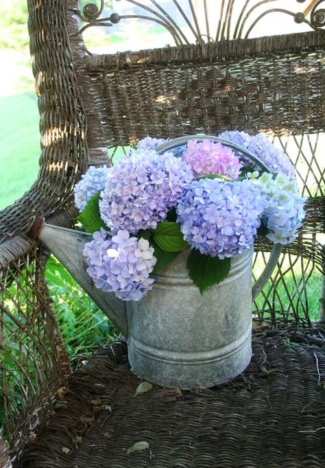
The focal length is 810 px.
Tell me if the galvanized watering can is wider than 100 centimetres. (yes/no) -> No.
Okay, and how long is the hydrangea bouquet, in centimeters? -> 36 centimetres.
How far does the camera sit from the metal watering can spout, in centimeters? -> 147 centimetres.
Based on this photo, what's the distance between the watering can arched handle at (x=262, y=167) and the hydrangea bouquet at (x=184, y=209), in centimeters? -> 21 centimetres.
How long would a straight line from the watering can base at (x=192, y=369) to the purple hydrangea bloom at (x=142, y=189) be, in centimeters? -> 37 centimetres.
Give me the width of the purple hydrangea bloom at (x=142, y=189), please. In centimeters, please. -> 16 centimetres.
